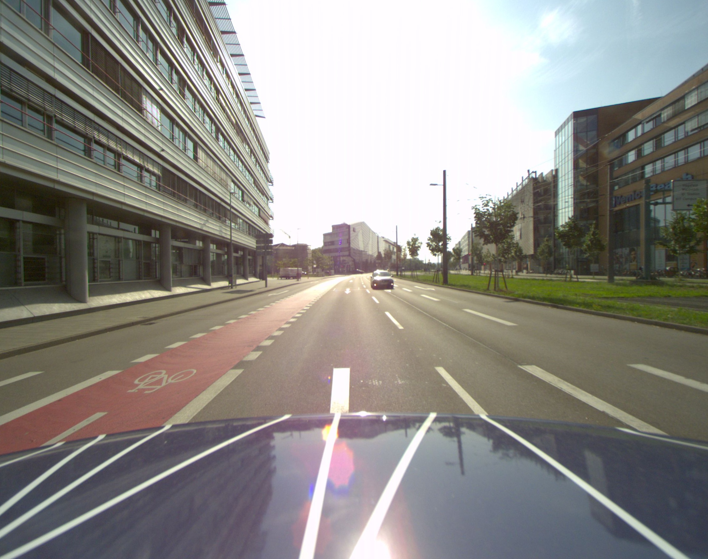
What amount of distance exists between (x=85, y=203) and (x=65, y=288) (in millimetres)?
3223

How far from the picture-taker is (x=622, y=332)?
693cm

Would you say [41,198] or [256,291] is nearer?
[41,198]

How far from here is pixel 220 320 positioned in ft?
33.2

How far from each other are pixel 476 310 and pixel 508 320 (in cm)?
205

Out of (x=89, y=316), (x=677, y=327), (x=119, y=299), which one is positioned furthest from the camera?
(x=119, y=299)

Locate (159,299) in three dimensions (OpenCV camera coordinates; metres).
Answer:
(-10.53, 1.05, 14.63)

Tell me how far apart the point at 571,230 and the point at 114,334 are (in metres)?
34.0

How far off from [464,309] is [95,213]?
16.0 meters

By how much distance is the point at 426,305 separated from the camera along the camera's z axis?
494 inches

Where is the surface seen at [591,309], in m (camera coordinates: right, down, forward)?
(7.65, 0.96, 9.67)

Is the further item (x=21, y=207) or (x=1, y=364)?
(x=21, y=207)

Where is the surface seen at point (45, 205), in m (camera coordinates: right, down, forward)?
(-11.09, -2.64, 9.42)

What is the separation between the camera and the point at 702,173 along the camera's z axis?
34037mm

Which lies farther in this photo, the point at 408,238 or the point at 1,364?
the point at 408,238

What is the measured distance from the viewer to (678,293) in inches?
691

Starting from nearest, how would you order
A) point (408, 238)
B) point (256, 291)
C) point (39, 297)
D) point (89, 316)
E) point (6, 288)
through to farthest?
point (6, 288) → point (39, 297) → point (89, 316) → point (256, 291) → point (408, 238)

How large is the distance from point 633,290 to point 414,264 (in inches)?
886

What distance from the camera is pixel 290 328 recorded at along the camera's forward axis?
850cm

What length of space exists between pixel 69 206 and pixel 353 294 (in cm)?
1458

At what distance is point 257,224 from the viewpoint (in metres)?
37.2

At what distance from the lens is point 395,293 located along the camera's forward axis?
1903 centimetres

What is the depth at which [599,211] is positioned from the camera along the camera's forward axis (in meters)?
51.8
